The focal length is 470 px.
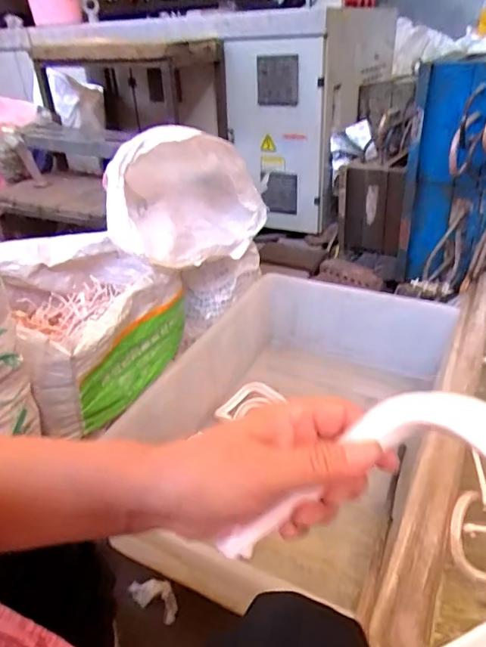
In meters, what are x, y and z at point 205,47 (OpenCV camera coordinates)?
(-0.130, -0.960, 1.635)

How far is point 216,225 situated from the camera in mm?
1238

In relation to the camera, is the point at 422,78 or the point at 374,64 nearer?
the point at 422,78

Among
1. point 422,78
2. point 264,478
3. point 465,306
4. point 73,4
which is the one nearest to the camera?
point 264,478

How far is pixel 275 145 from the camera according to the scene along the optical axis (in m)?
1.800

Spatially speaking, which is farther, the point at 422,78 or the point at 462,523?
the point at 422,78

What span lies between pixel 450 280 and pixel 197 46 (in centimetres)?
118.5

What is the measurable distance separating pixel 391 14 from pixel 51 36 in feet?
4.737

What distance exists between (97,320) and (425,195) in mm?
1100

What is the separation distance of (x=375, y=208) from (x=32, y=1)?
67.60 inches

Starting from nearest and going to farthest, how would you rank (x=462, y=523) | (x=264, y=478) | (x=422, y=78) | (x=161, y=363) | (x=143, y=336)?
(x=264, y=478), (x=462, y=523), (x=143, y=336), (x=161, y=363), (x=422, y=78)

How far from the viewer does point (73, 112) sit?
1.867 m

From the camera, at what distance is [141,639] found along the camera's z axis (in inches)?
32.38

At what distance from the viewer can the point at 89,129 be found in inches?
74.35

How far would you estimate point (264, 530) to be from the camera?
0.269 m

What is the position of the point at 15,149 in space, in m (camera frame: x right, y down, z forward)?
(-0.795, -0.610, 1.649)

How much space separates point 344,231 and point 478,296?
71.2 cm

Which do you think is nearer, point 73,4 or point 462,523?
point 462,523

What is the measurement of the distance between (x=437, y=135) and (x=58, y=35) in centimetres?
156.2

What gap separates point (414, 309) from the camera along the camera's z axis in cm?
130.9

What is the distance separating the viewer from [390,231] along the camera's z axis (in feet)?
5.520

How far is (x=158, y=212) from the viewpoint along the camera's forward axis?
3.662 ft

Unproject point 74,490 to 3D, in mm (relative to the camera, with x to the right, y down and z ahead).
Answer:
(-99, 98, 276)
